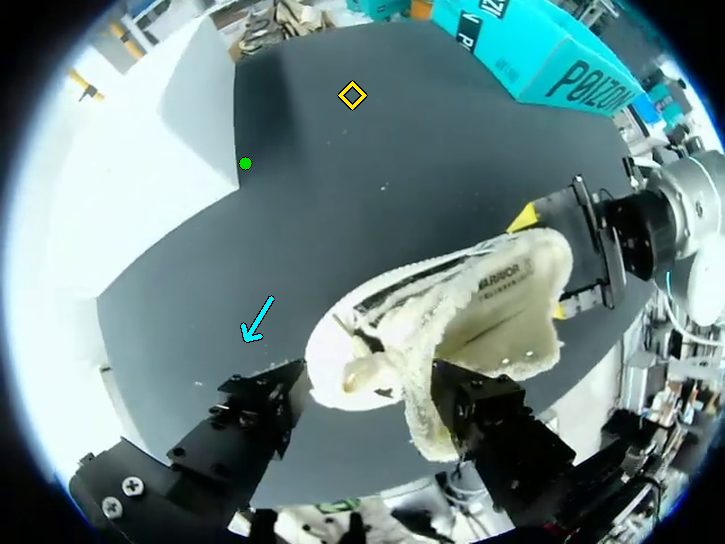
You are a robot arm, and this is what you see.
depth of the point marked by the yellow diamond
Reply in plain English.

The estimated depth of the point marked by the yellow diamond from the camera is 22.2 cm.

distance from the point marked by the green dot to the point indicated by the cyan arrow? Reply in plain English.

Measured point to point, the point marked by the green dot and the point indicated by the cyan arrow are 18.3 cm apart.

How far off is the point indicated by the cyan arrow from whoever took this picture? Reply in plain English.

Seen from the camera, the point indicated by the cyan arrow lies at a depth of 20.4 cm.

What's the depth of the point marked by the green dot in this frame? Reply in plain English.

The distance between the lens and the point marked by the green dot is 21.2 cm.

